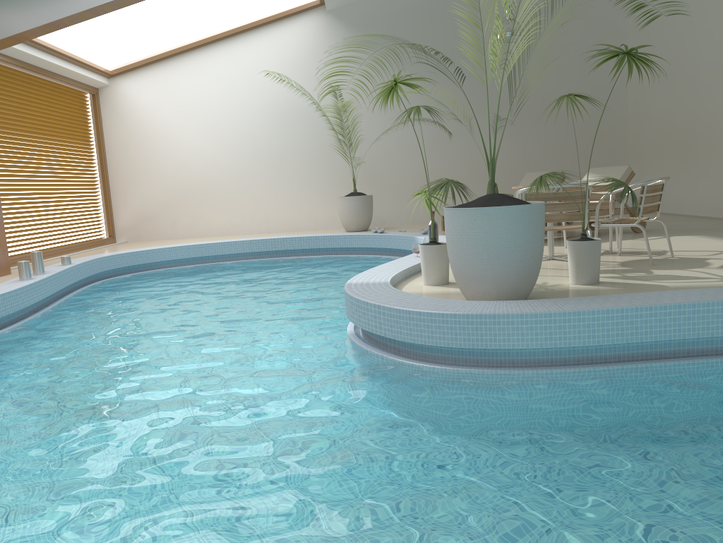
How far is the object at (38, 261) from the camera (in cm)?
690.2
